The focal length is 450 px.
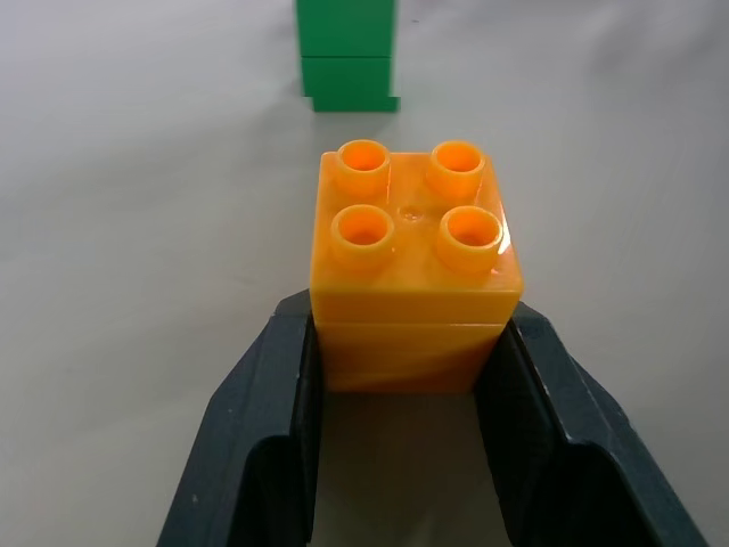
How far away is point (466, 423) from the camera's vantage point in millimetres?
79

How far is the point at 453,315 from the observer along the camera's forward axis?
7.2cm

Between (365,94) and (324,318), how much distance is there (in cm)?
10.4

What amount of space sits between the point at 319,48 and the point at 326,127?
0.025m

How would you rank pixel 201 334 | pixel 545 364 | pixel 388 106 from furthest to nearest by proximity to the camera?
1. pixel 388 106
2. pixel 201 334
3. pixel 545 364

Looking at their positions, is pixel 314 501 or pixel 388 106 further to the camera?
pixel 388 106

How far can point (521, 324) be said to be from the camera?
7.6cm

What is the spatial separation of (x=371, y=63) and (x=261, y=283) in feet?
0.280

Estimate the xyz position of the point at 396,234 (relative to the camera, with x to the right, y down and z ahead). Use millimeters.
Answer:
(5, -7, 76)

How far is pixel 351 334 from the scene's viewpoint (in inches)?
3.00

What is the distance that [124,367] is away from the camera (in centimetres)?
9.5

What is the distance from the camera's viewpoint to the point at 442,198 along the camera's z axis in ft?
0.268

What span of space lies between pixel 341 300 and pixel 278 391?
0.054ft

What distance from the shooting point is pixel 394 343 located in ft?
0.254

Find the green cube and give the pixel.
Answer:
[347,50]

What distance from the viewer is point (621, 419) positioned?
0.202 ft

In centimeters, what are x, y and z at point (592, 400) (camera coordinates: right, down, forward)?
(3.2, 1.8, 6.3)

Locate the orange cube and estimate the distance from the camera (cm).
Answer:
[412, 266], 7.1 cm

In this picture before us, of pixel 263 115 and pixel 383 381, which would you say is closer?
pixel 383 381
